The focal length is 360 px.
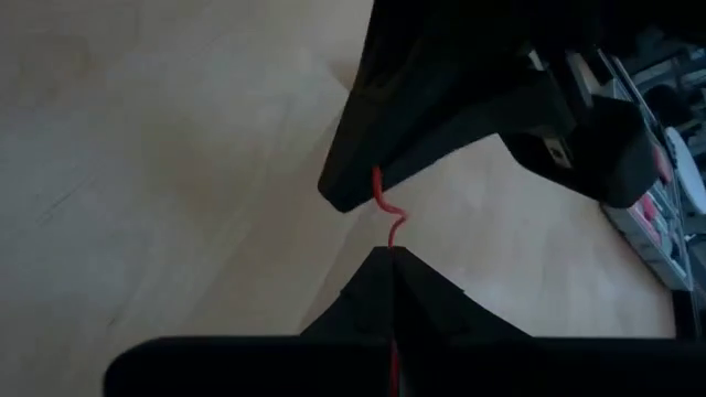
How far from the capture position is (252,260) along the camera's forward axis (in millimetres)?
156

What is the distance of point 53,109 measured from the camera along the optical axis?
5.03 inches

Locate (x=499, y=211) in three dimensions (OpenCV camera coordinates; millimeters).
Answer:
(114, 9, 285)

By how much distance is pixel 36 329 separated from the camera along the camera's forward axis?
110 millimetres

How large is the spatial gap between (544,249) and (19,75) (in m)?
0.350

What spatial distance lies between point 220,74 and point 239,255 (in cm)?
8.8

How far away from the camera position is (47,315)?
0.112 m

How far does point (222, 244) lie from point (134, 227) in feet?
0.108

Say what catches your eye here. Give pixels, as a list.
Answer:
- wire [392,210]

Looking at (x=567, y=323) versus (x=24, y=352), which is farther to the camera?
(x=567, y=323)

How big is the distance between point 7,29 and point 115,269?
94mm

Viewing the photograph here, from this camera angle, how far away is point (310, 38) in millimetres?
215

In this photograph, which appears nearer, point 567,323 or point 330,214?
point 330,214

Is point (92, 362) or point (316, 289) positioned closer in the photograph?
point (92, 362)

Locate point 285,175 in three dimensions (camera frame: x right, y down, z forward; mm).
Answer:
(-35, -12, 178)

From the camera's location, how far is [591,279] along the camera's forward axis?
1.153 ft

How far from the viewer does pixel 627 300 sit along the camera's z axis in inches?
15.30

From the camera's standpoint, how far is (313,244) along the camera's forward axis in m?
0.176
